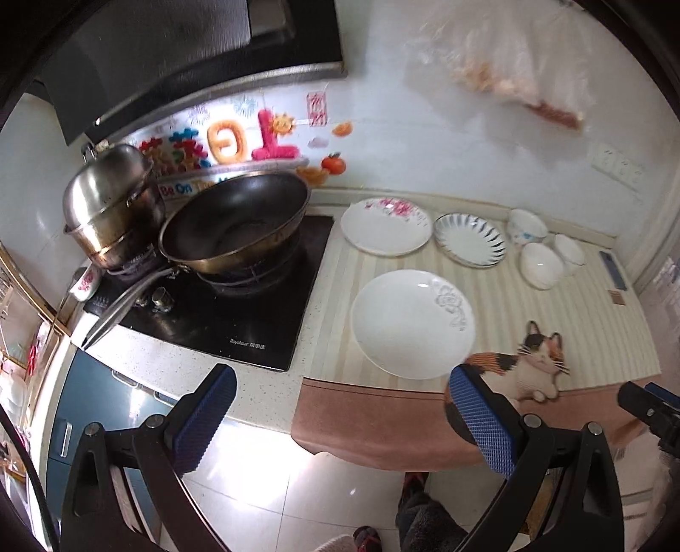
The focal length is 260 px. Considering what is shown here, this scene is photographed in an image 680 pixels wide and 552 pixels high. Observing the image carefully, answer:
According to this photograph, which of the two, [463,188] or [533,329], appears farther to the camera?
[463,188]

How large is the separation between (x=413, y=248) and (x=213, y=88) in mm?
586

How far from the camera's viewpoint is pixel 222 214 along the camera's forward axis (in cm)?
55.9

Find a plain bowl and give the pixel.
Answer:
[570,249]

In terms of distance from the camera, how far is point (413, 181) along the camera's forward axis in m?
0.636

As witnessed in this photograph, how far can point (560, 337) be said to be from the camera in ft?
1.311

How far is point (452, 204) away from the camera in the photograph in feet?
2.140

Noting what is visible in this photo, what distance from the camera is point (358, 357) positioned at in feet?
1.393

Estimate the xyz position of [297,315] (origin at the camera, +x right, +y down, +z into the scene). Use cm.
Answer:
(-8.1, 5.5, 48.1)

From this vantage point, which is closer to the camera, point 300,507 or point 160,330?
point 160,330

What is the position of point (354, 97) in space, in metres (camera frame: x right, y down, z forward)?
(0.030, -0.432, 0.483)

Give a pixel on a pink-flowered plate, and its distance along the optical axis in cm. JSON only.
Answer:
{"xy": [386, 226], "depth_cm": 64.1}

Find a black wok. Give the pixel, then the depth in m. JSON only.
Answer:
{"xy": [236, 221], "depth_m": 0.569}

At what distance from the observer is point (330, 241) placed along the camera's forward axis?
24.17 inches

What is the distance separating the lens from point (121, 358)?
42.6 cm

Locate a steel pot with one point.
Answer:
(111, 204)

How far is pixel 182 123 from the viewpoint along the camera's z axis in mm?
552

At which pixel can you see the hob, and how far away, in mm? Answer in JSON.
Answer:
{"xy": [238, 323], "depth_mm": 473}

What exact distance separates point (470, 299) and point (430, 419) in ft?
0.835

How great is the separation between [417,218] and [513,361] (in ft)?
1.363

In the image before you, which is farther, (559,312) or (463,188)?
(463,188)

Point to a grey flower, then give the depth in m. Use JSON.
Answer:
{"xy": [412, 324], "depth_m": 0.455}

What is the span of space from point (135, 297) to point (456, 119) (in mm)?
738
